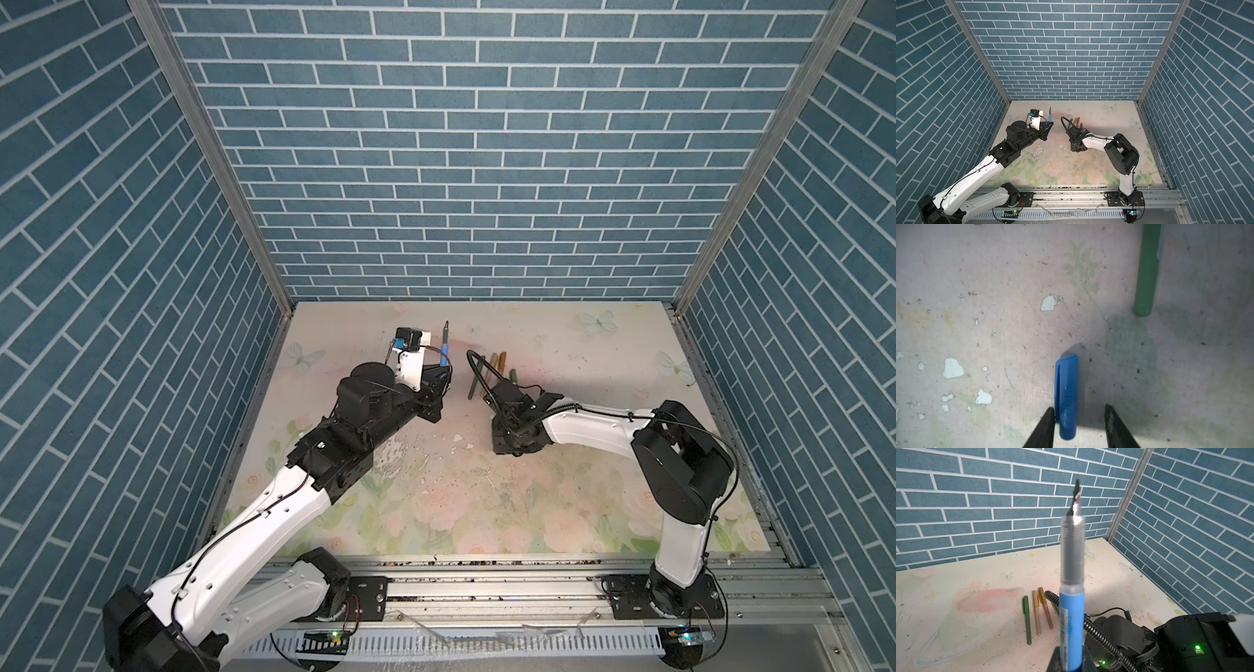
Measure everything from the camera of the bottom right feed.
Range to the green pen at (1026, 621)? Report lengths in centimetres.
41.0cm

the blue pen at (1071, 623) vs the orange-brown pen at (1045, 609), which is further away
the orange-brown pen

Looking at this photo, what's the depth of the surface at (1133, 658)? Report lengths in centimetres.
16.8cm

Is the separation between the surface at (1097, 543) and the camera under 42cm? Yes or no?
no

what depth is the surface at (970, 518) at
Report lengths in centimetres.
45.3cm

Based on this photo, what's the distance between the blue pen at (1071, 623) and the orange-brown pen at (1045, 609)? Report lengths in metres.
0.411m

